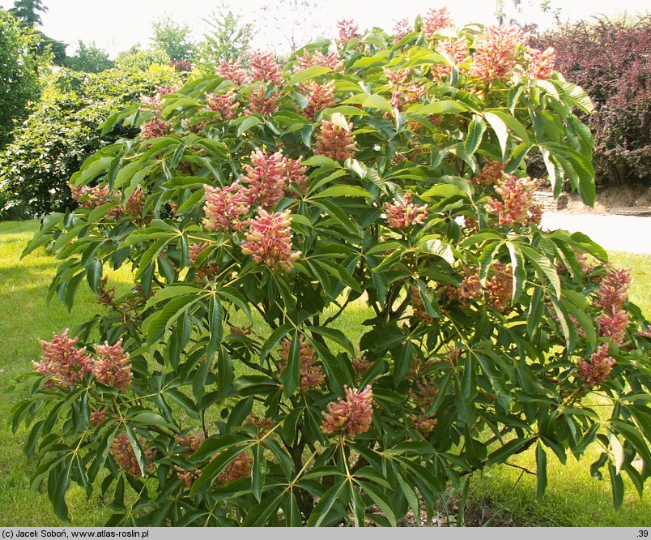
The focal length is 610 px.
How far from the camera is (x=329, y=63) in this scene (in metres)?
1.99

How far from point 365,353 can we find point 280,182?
2.35 ft

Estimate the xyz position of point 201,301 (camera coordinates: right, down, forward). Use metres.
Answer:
(-0.31, 0.08, 1.55)

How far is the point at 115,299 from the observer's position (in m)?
2.52

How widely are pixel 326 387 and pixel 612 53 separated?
40.4 ft

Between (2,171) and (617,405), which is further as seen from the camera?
(2,171)

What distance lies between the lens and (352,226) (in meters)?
1.64

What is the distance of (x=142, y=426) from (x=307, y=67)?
128cm

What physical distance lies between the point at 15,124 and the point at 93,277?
48.8 feet

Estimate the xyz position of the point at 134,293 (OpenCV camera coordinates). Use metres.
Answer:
(-0.69, 0.09, 2.23)

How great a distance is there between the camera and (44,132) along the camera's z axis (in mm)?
8578

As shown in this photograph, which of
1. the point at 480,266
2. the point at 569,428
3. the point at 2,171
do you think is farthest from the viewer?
the point at 2,171

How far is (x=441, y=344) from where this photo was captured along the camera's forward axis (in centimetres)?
204

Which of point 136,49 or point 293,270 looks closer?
point 293,270

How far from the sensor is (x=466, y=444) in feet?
6.31

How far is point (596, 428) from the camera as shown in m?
1.74

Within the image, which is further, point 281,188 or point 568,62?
point 568,62

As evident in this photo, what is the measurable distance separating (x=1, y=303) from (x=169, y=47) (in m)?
57.7

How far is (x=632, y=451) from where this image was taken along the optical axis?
1.85 m

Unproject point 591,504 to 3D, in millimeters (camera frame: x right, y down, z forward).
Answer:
(1293, 1139, 2986)

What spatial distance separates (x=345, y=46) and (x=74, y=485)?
106 inches

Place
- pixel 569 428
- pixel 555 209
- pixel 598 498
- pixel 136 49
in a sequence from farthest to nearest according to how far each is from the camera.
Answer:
pixel 136 49
pixel 555 209
pixel 598 498
pixel 569 428

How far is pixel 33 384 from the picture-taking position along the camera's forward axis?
2004 millimetres
